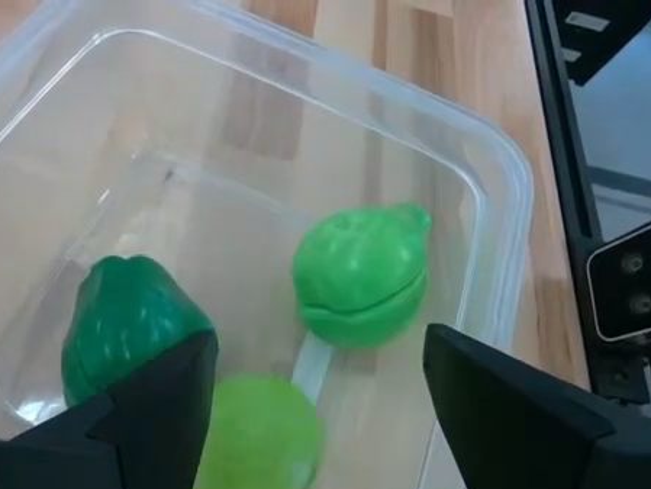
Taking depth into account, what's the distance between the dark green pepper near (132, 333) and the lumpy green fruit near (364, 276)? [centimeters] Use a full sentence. Measured in 3D, the distance from the dark green pepper near (132, 333) to the lumpy green fruit near (364, 276) is 7.4 centimeters.
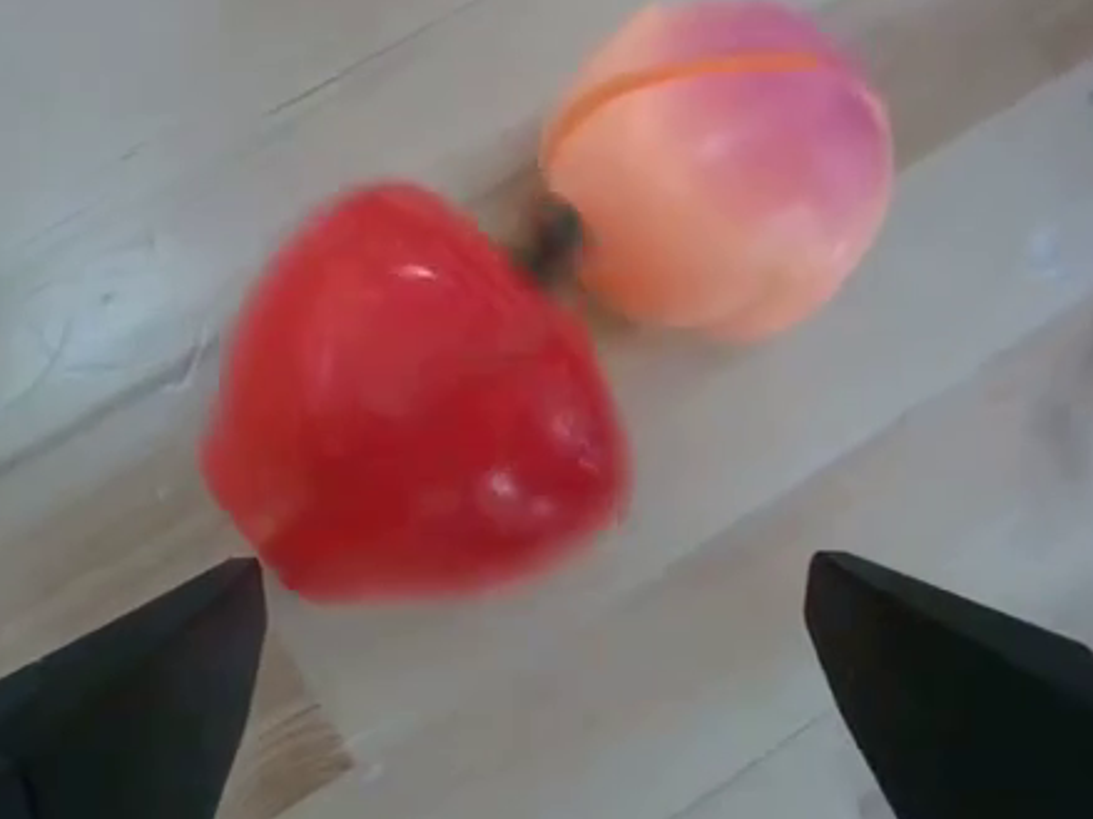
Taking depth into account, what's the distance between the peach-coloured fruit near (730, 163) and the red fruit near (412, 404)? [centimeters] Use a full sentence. Measured in 3D, the distance from the peach-coloured fruit near (730, 163) to the red fruit near (412, 404) is 5.7 centimeters.
